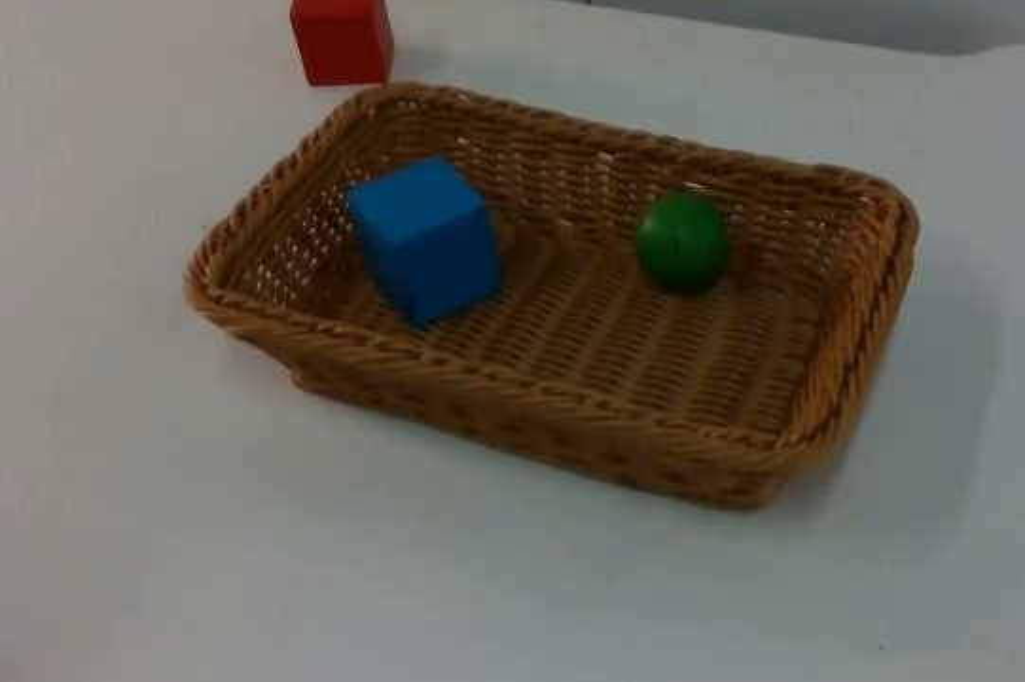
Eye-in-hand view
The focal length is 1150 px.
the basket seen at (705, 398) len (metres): 0.293
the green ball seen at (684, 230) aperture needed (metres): 0.042
